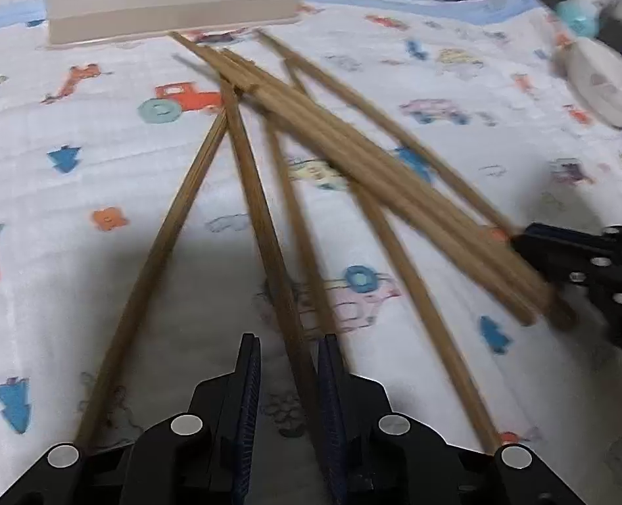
Operator: Is it more than 86 millimetres from the camera to the spot at pixel 251,167? Yes or no?
Robot: Yes.
Operator: Is it more than 200 millimetres from the camera to the spot at pixel 50,346? Yes or no?
Robot: No.
Operator: Is it more than 200 millimetres from the camera to the spot at pixel 92,356? Yes or no?
Robot: No.
Operator: Is it more than 300 millimetres from the camera to the spot at pixel 577,301? Yes or no?
Robot: No.
